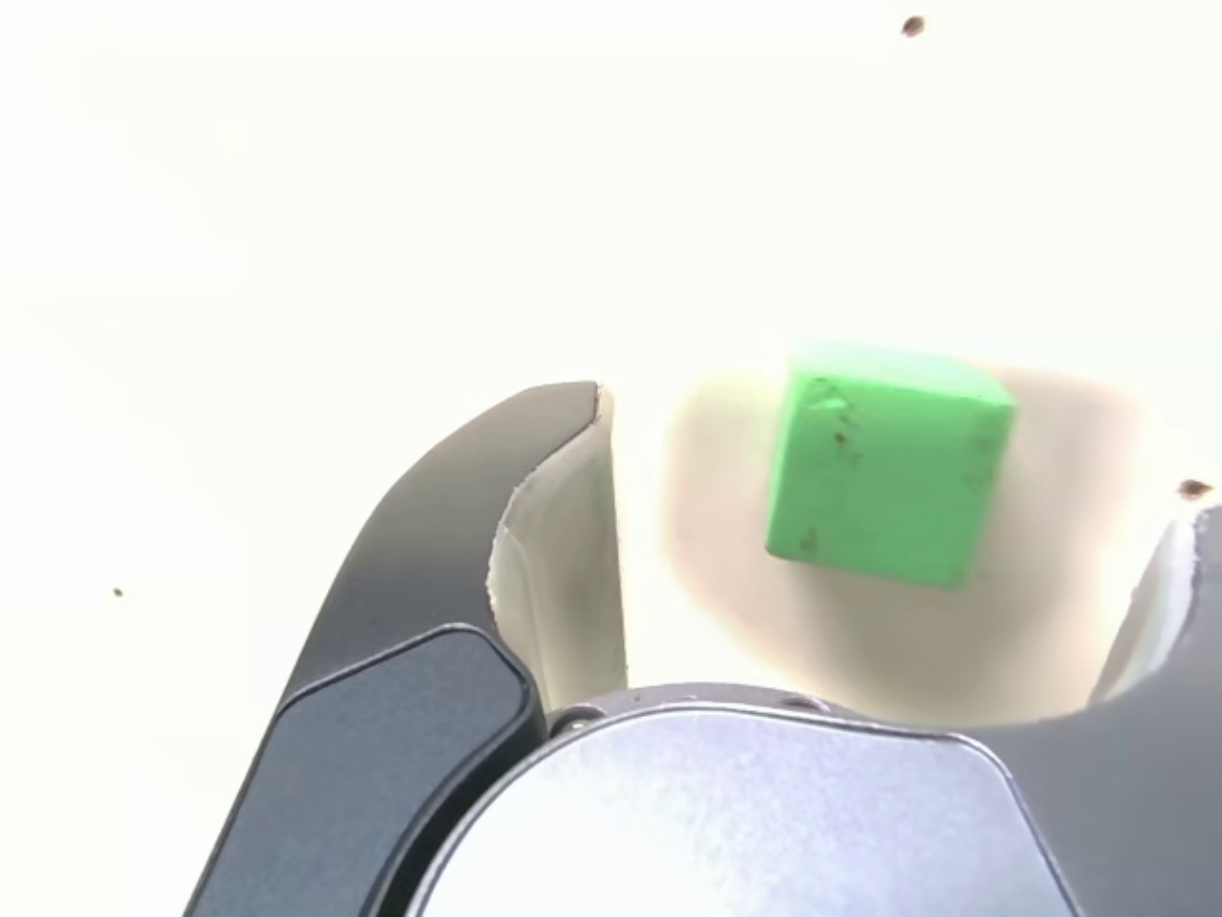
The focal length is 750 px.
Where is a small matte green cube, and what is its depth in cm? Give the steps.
Location: (892, 438)
Opposite edges: (778, 441), (993, 482)
Size in the image = √((993 - 778)² + (482 - 441)²) = 219 px
Real size ≈ 4.2 cm
Distance = focal length × real size / size in the image = 750 × 4.2 / 219 = 14.4 cm
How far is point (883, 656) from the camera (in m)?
0.200
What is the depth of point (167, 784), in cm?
28.7
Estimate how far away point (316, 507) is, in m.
0.227
